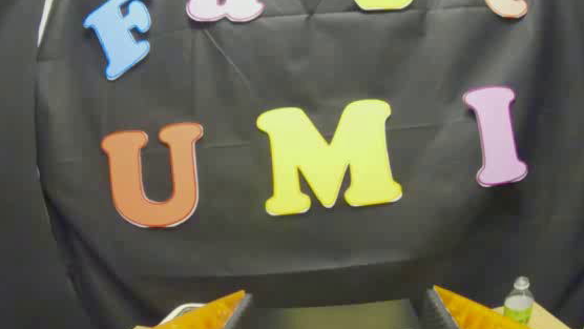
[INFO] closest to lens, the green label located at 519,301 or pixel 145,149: The green label located at 519,301.
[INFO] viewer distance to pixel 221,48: 0.920 meters.
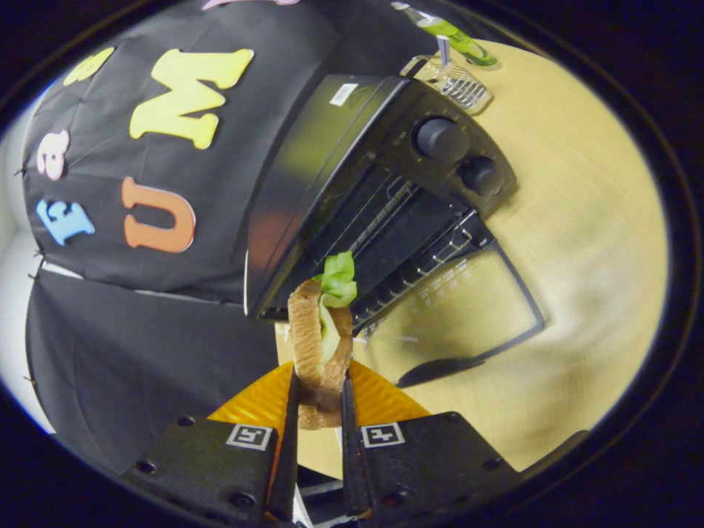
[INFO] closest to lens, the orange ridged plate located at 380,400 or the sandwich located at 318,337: The orange ridged plate.
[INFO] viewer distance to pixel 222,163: 0.508 meters.
